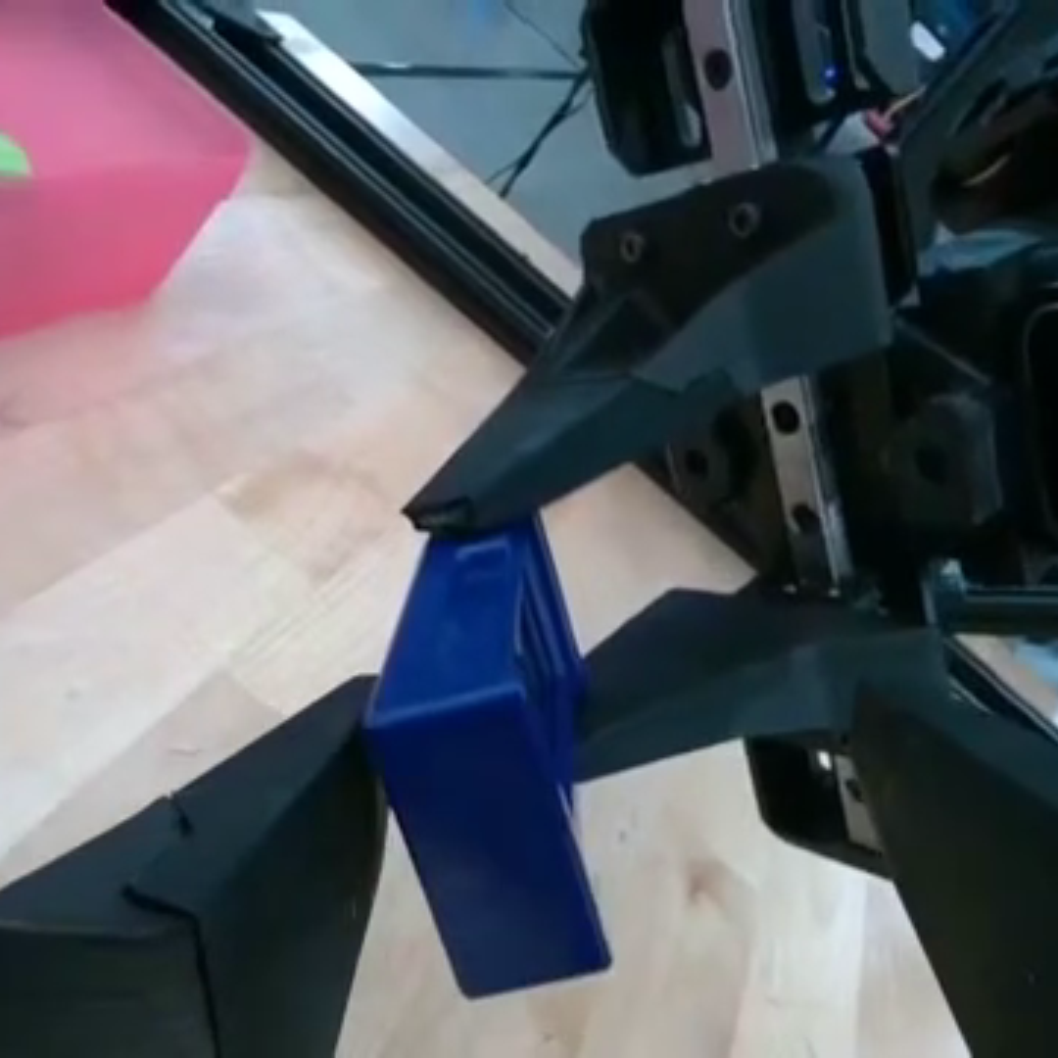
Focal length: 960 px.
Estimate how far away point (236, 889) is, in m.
0.06
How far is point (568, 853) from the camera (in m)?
0.10
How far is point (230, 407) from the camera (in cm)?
34.6
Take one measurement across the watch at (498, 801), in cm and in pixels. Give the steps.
Real size: about 5.7 cm
Edge pixels: (435, 538), (543, 984)
Size in the image = sqrt((543 - 435)^2 + (984 - 538)^2) = 459 px
